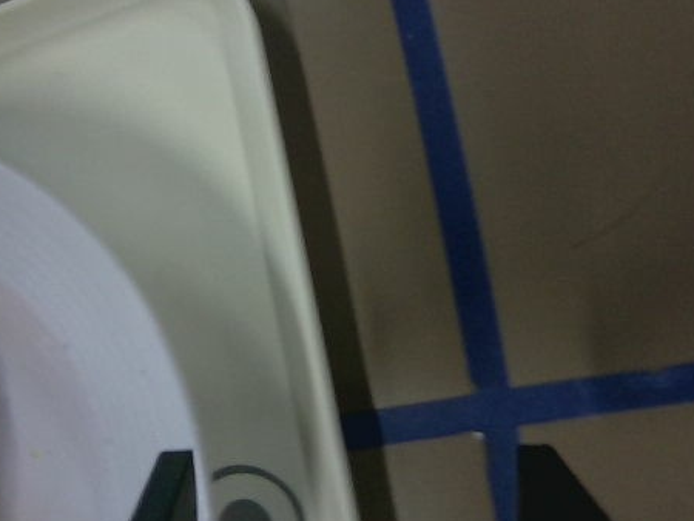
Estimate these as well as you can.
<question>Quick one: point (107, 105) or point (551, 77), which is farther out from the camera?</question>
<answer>Point (107, 105).</answer>
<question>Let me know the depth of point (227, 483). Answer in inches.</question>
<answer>About 8.4 in.</answer>
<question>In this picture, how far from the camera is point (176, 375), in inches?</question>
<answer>About 7.5 in.</answer>
